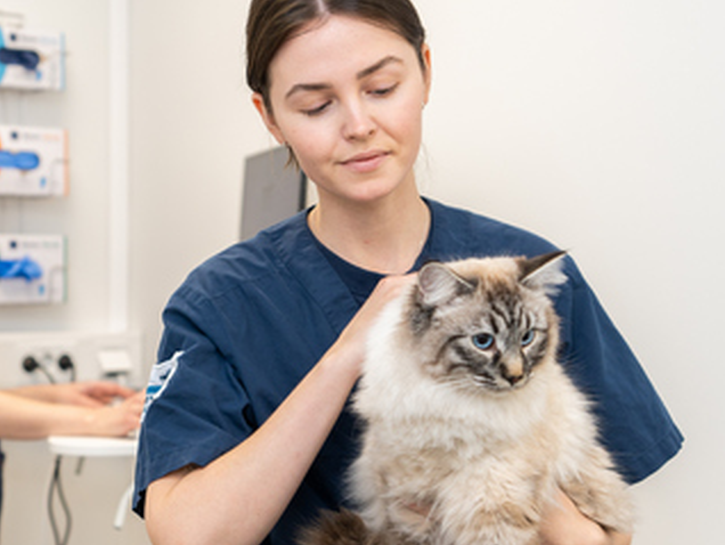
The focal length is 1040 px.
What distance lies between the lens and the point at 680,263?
1768mm

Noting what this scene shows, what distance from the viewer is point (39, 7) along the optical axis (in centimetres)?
313

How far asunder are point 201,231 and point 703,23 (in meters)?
1.62

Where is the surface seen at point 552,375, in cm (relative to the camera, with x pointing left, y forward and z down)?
(-20, 111, 11)

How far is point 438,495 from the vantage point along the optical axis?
1.03m

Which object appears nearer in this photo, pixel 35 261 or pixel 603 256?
pixel 603 256

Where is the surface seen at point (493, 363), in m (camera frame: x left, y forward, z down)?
(-0.13, 1.02, 0.09)

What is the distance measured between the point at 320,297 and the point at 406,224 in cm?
15

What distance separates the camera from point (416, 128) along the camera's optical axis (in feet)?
4.22

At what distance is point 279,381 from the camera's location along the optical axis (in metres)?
1.28

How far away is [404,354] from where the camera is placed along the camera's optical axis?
41.7 inches

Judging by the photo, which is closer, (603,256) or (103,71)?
(603,256)

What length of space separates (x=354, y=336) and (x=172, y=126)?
7.09 ft

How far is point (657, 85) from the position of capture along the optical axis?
5.95 ft

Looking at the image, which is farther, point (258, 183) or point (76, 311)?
point (76, 311)

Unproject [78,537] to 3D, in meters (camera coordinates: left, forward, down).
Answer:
(0.88, 3.11, 0.83)

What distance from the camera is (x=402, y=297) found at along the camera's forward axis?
1103 millimetres

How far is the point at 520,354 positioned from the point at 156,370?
0.46 meters

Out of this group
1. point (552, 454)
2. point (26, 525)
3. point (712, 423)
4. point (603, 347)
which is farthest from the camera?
point (26, 525)

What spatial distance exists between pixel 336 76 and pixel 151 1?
2.19m

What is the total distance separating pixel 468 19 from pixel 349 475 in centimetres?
122

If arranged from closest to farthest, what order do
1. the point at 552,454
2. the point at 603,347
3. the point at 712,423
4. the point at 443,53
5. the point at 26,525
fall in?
the point at 552,454, the point at 603,347, the point at 712,423, the point at 443,53, the point at 26,525

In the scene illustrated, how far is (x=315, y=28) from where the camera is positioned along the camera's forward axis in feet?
4.07
